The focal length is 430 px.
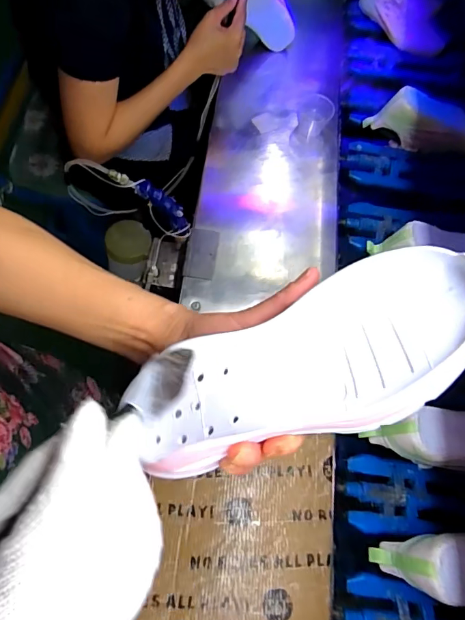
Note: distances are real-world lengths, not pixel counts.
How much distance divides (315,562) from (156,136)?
742mm

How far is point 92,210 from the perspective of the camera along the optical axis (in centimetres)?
73.9

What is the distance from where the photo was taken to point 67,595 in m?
0.183

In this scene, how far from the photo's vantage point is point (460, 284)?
23.4 centimetres

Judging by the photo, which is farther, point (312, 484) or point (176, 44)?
point (176, 44)

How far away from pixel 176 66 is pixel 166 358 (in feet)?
1.704

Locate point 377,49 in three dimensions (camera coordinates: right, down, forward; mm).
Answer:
(287, -518, 826)

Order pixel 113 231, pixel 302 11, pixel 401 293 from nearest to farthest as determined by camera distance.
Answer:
pixel 401 293 → pixel 113 231 → pixel 302 11

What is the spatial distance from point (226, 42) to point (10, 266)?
50.4cm

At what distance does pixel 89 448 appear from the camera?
8.46 inches

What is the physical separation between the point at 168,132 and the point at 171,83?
211 millimetres

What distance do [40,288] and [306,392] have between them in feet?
0.659

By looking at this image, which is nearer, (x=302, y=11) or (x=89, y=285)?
(x=89, y=285)

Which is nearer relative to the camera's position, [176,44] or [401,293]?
[401,293]

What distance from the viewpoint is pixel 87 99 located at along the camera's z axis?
0.589 meters

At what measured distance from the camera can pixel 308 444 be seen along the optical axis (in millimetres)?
572

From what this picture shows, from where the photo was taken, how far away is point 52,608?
0.178m

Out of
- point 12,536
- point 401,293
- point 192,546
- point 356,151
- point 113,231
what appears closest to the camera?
point 12,536

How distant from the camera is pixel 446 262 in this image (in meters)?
0.236

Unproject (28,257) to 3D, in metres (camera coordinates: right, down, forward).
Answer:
(-0.149, -0.039, 0.305)

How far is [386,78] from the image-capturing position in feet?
2.689

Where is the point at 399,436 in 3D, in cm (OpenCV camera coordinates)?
(20.2, 15.2, 54.6)

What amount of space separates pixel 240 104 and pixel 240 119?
31mm
